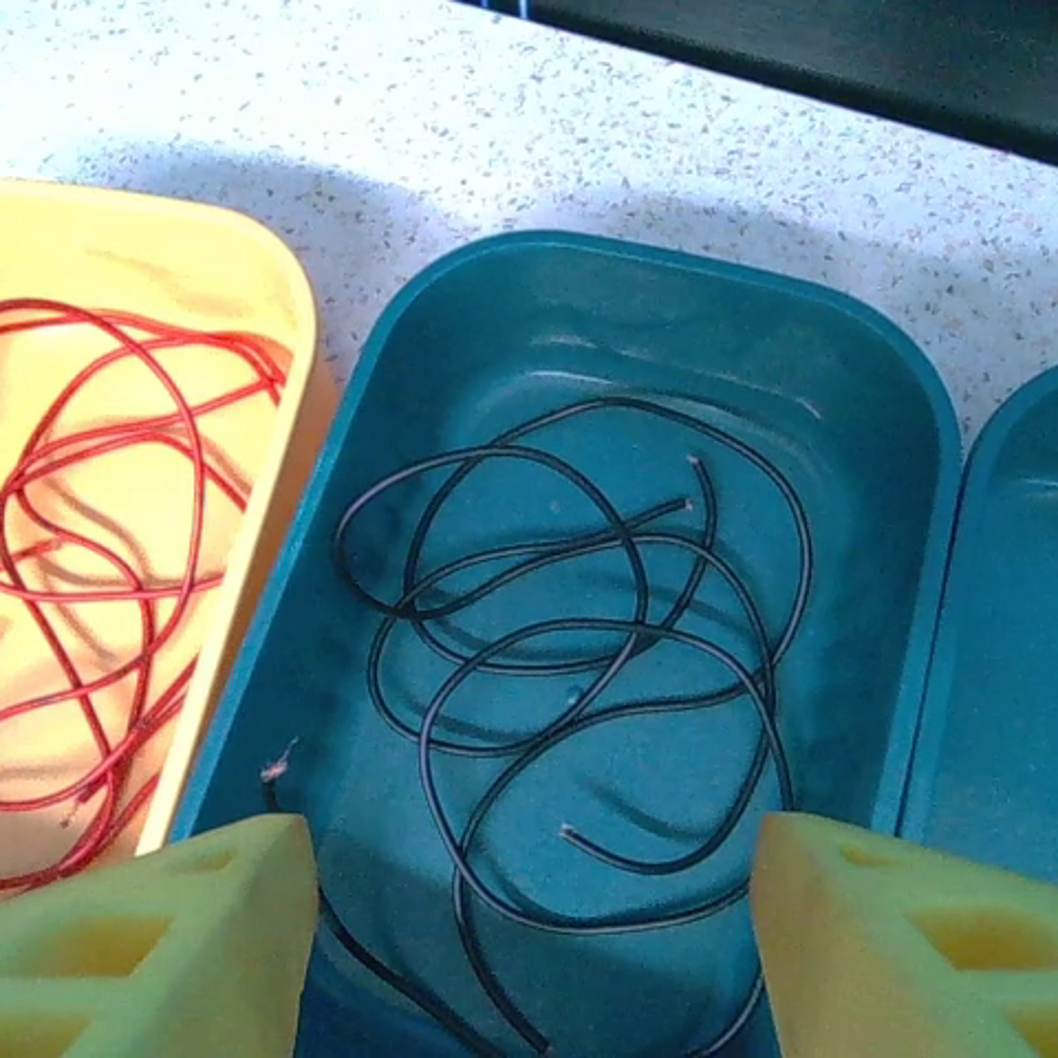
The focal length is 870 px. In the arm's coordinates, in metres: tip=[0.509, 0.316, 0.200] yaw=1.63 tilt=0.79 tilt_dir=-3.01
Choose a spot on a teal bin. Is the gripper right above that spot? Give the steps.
Teal bin: pixel (693, 263)
Going straight down, the gripper lands at: (573, 844)
Gap right in the picture ≈ 0.040 m
Gap up in the picture ≈ 0.157 m
Picture right, in the arm's axes = (cos(yaw), sin(yaw)) = (cos(1.63), sin(1.63)) = (-0.059, 0.998)
Picture up, in the arm's axes = (-sin(yaw), cos(yaw)) = (-0.998, -0.059)
Move = gap right · picture right + gap up · picture up = 0.040 · (-0.059, 0.998) + 0.157 · (-0.998, -0.059) = (-0.159, 0.031) m
Goal = tip + move = (0.509, 0.316) + (-0.159, 0.031) = (0.350, 0.347) m
Length of the move = √((-0.159)² + 0.031²) = 0.162 m
Lined up (within 0.02 m)? 0.162 ≥ 0.02, so no
